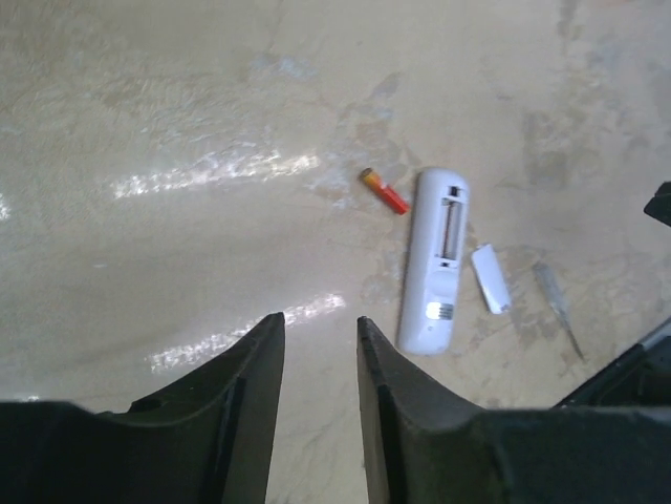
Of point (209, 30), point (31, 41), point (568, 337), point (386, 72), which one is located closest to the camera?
point (31, 41)

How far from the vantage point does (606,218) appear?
1.517 feet

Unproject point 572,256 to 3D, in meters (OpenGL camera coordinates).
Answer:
(0.244, -0.001, -0.429)

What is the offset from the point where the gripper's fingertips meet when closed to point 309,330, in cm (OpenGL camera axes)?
(-1.3, -2.5, -12.5)

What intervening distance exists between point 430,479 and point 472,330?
13.30 inches

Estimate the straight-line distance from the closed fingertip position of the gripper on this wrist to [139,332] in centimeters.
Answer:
12.7

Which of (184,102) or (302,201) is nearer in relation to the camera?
(184,102)

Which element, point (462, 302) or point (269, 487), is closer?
point (269, 487)

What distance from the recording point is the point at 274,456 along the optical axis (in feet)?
0.32

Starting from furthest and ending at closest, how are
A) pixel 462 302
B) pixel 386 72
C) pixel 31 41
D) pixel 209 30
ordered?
pixel 462 302 → pixel 386 72 → pixel 209 30 → pixel 31 41

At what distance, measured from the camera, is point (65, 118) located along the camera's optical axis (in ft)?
0.66

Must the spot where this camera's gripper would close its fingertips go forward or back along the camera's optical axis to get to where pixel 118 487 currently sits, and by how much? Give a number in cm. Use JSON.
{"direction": "back", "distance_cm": 11.2}

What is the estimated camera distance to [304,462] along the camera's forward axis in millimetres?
274

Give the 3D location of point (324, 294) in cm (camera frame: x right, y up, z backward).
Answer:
(-1.2, -2.7, -27.8)

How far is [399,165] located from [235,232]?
0.14 meters

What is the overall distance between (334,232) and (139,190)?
12.3cm

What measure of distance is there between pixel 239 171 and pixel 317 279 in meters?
0.09

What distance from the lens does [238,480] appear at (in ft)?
0.21

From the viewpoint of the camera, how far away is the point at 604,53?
1.482 ft

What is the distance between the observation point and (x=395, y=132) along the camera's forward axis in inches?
12.06

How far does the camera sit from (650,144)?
0.51 meters

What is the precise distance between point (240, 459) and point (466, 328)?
1.021 feet

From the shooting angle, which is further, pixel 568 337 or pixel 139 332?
pixel 568 337

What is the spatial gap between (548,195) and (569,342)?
0.16 m

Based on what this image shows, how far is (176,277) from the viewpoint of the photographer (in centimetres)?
23.0

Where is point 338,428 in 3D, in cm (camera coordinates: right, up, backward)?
(-0.3, -12.2, -28.6)

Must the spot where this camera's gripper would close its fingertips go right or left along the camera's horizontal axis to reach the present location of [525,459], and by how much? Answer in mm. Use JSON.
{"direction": "right", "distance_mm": 22}
